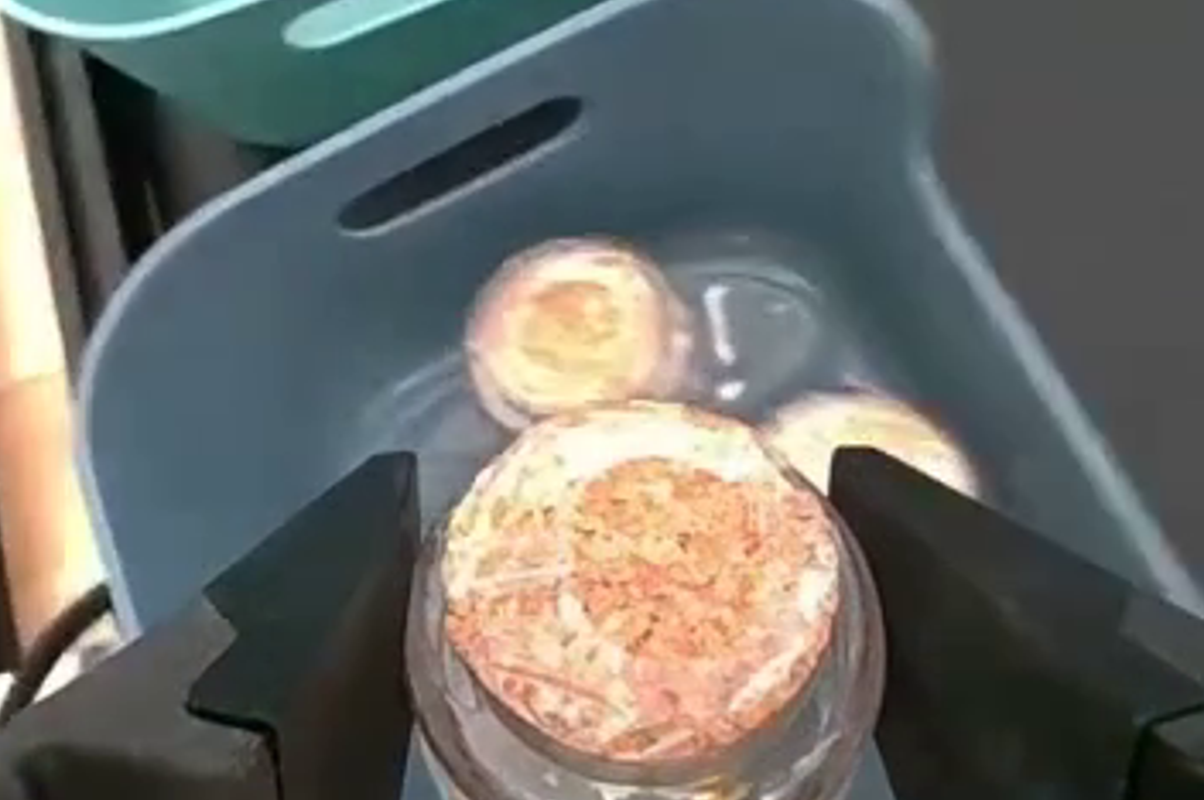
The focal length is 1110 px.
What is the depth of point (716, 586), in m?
0.083
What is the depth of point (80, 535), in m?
0.253
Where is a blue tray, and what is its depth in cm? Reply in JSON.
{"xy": [720, 111], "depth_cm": 19.6}
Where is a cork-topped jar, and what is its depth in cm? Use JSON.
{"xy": [644, 651], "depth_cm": 8.1}
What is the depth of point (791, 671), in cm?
7.9
